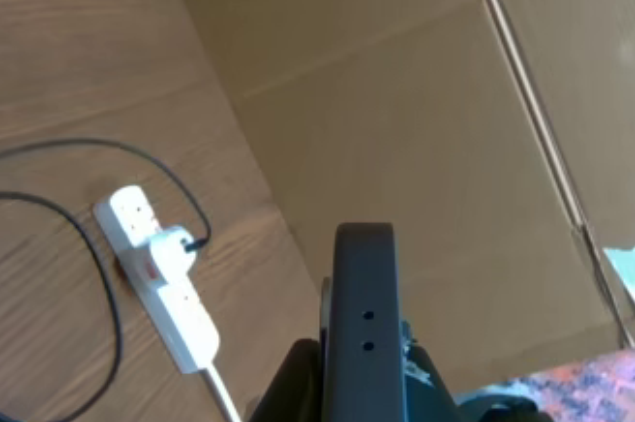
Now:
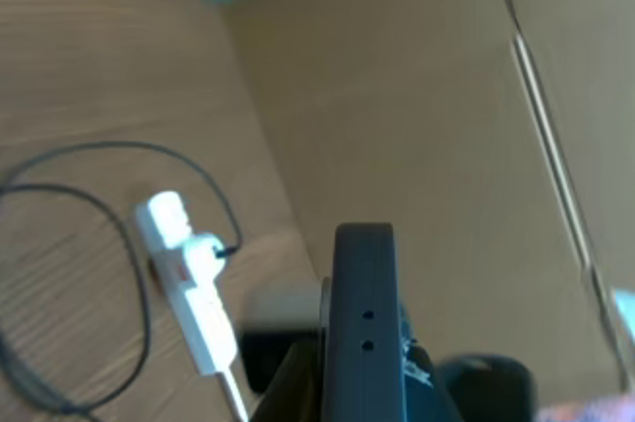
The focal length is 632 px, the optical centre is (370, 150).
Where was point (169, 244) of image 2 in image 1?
[134, 242]
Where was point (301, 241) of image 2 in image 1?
[282, 222]
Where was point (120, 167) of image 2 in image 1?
[74, 165]
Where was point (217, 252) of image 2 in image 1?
[187, 245]
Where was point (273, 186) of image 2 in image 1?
[249, 168]
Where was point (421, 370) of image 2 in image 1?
on the gripper
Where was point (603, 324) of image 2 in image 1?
[597, 282]
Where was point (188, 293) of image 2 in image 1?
[160, 291]
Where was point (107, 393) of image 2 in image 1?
[78, 407]
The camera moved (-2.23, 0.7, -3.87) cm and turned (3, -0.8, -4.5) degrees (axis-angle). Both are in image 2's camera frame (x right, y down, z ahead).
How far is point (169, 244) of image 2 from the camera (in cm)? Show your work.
Same point in image 1: (134, 242)
Lens distortion: small
Without the rotation = (134, 242) rotated by (-3, 0.8, 4.5) degrees = (134, 257)
Disparity in x = 134 - 169 = -35 px
Pixels from centre = 134 - 370 = -236 px
Depth = (focal length * move right - pixels from centre * move ahead) / disparity = (632 * (-2.23) - (-236) * (-3.87)) / (-35) = (-1409.36 - 913.32) / (-35) = -2322.68 / (-35) = 66.4 cm
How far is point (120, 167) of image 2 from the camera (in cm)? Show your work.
Same point in image 1: (74, 165)
Lens distortion: small
Without the rotation = (74, 165) rotated by (-3, 0.8, 4.5) degrees = (83, 175)
Disparity in x = 83 - 120 = -37 px
Pixels from centre = 83 - 370 = -287 px
Depth = (focal length * move right - pixels from centre * move ahead) / disparity = (632 * (-2.23) - (-287) * (-3.87)) / (-37) = (-1409.36 - 1110.69) / (-37) = -2520.05 / (-37) = 68.1 cm
